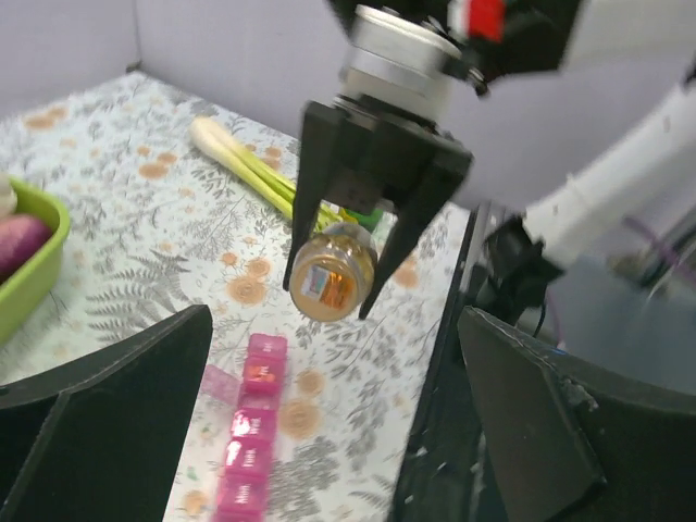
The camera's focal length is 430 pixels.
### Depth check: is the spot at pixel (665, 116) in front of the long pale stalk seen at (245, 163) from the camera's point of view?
yes

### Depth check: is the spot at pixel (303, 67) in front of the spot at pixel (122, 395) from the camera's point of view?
no

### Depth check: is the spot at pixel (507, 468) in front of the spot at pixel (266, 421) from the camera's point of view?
yes

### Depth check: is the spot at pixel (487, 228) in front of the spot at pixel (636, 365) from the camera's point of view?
no

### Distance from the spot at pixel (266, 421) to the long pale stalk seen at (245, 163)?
40.5 cm

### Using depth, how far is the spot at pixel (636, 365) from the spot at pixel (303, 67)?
70.3 cm

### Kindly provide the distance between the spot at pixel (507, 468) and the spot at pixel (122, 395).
9.4 cm

